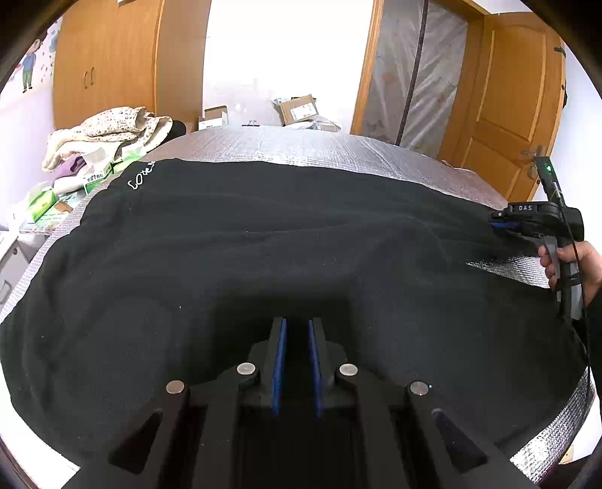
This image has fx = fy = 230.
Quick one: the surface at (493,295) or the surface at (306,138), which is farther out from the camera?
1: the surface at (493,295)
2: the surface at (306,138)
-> 2
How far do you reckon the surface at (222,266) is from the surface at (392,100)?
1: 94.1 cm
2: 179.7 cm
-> 2
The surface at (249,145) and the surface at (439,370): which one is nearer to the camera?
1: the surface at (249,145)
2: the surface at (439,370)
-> 2
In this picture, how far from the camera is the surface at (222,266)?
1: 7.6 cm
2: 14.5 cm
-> 2
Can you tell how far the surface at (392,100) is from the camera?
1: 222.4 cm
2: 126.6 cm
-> 2
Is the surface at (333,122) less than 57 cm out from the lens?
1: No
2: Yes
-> 1
